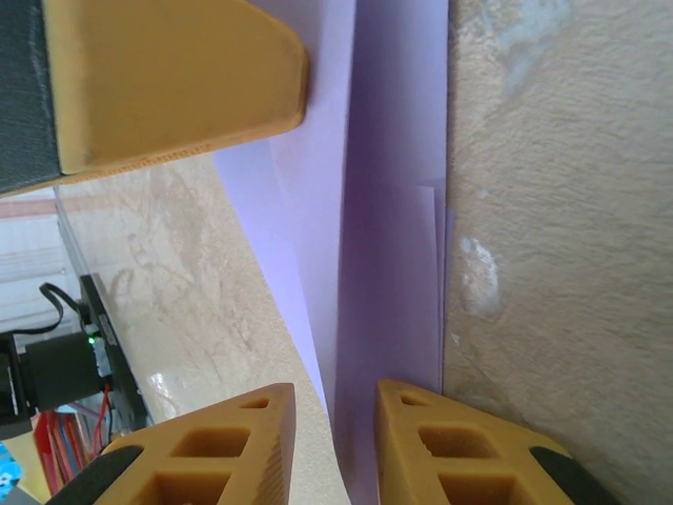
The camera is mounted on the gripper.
point x=125, y=293 z distance from camera: 316 millimetres
point x=483, y=46 depth from viewpoint: 66 millimetres
line length point x=501, y=137 to point x=491, y=217: 13 millimetres
distance from camera to point x=501, y=137: 66 millimetres
spatial distance point x=483, y=46 to point x=125, y=293: 317 millimetres
farther of point x=378, y=286 and point x=180, y=144: point x=378, y=286
